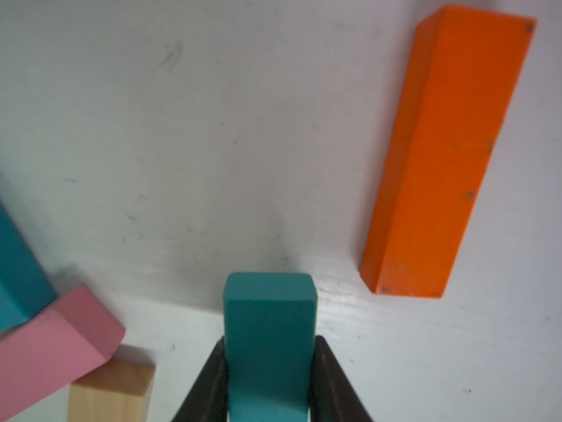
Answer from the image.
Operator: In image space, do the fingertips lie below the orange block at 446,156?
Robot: Yep.
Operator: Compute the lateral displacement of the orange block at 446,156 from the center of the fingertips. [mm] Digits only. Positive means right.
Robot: +57
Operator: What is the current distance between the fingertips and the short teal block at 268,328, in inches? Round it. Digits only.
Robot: 1
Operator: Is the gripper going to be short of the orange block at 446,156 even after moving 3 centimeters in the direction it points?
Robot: Nope.
